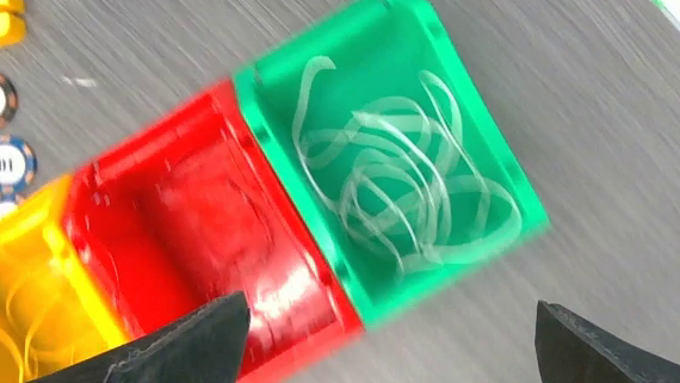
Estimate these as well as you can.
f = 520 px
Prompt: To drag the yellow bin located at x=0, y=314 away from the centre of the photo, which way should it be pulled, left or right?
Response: Left

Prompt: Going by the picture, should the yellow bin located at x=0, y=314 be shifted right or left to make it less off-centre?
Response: Right

